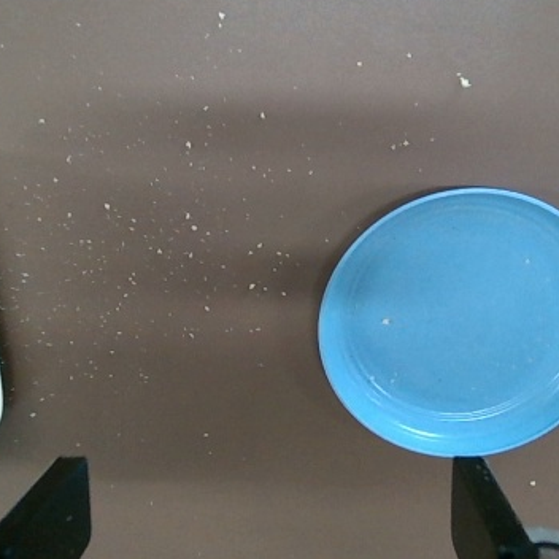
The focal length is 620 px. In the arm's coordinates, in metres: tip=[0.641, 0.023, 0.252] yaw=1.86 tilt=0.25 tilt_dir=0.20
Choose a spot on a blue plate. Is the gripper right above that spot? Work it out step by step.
Blue plate: pixel (467, 329)
Where the gripper would land: (303, 203)
Error right in the picture ~ 0.112 m
Error up in the picture ~ -0.091 m
Picture right, in the arm's axes = (cos(yaw), sin(yaw)) = (cos(1.86), sin(1.86)) = (-0.285, 0.958)
Picture up, in the arm's axes = (-sin(yaw), cos(yaw)) = (-0.958, -0.285)
Move = error right * picture right + error up * picture up = 0.112 * (-0.285, 0.958) + (-0.091) * (-0.958, -0.285) = (0.055, 0.133) m
Goal = tip + move = (0.641, 0.023) + (0.055, 0.133) = (0.696, 0.156) m
Length of the move = sqrt(0.055**2 + 0.133**2) = 0.144 m
Lined up (within 0.02 m)? 0.144 >= 0.02, so no
